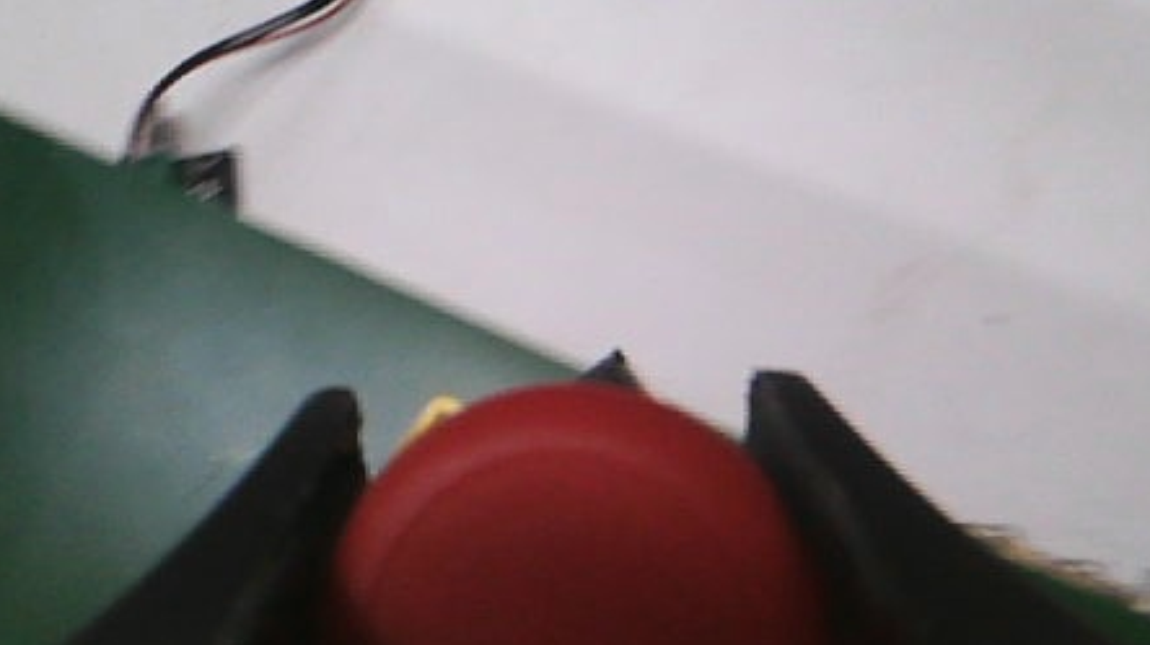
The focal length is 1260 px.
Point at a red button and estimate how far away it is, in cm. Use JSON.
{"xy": [581, 591], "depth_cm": 8.6}
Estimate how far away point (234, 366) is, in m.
0.262
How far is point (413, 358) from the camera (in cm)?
25.8
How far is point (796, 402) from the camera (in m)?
0.108
